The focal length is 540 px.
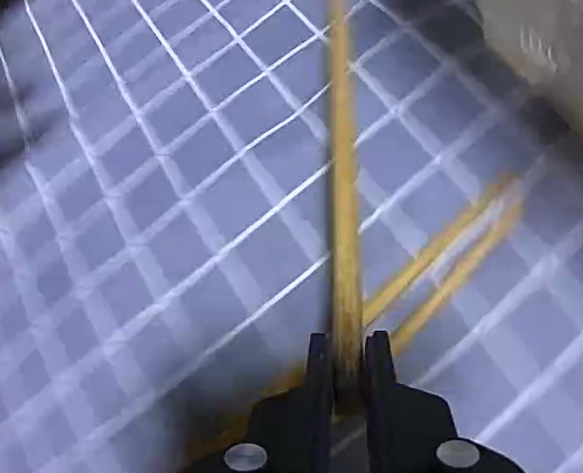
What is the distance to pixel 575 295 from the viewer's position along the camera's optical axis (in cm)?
13.9

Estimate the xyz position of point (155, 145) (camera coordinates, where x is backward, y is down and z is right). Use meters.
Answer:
(-0.199, -0.034, -0.052)

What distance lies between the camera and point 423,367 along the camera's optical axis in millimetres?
146

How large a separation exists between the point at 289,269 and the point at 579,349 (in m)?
0.091

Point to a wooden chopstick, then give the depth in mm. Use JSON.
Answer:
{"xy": [342, 136], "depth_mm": 177}

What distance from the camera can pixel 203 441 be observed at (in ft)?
0.511

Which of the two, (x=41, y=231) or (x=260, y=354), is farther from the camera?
(x=41, y=231)

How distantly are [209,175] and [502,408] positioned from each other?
123mm

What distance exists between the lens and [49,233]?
0.201 meters

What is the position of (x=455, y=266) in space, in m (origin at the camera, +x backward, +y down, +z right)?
(-0.152, 0.009, 0.048)

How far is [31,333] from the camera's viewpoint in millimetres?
188

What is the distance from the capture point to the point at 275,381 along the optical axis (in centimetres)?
15.6

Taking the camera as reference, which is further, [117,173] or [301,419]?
[117,173]

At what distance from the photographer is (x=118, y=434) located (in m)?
0.165

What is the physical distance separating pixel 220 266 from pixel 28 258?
0.088 meters

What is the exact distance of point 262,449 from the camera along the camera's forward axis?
8.2cm

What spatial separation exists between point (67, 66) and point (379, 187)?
0.166m

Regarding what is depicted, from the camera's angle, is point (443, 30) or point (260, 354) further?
point (443, 30)
